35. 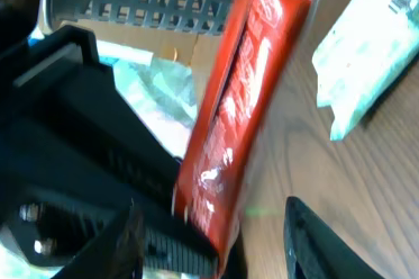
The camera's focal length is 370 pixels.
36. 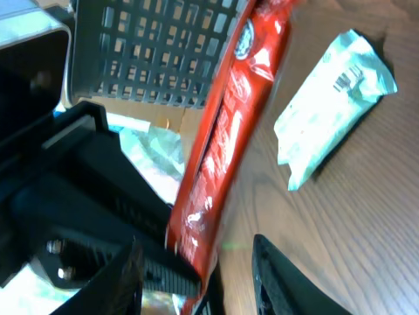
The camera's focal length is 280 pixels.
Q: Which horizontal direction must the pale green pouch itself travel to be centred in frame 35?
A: Left.
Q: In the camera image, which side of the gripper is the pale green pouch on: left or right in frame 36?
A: Right.
